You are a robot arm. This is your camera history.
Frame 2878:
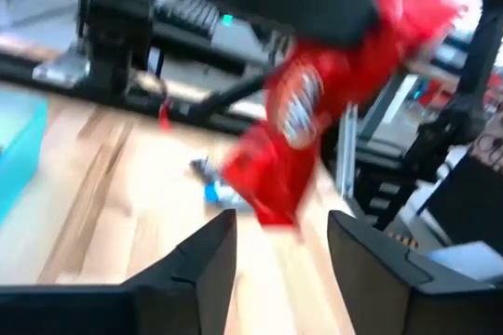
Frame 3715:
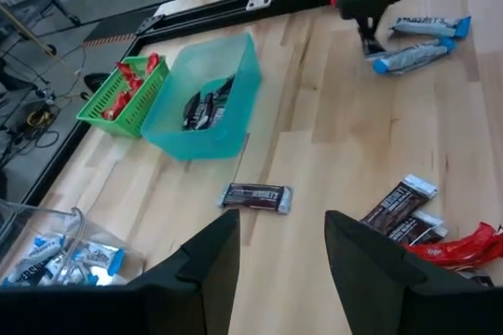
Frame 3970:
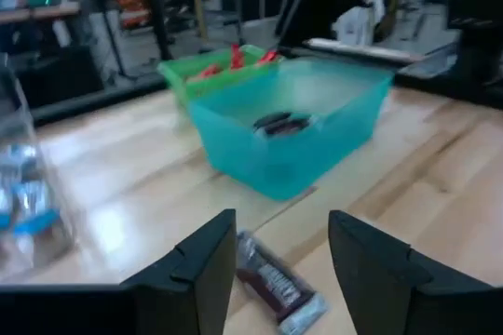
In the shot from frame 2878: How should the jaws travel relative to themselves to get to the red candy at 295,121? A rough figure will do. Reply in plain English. Shift 0.00m to the right, 0.04m up and 0.00m forward.
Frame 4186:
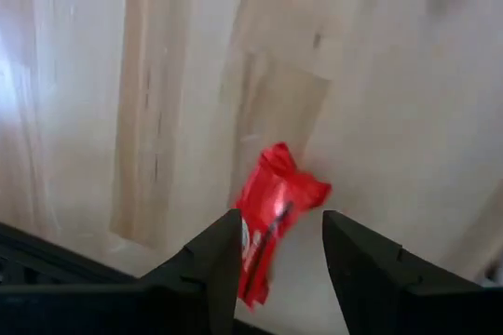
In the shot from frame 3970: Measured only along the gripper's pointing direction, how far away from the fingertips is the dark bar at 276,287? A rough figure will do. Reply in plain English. Approx. 0.05m.
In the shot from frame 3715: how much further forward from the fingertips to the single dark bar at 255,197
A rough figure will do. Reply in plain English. The single dark bar at 255,197: 0.21m.
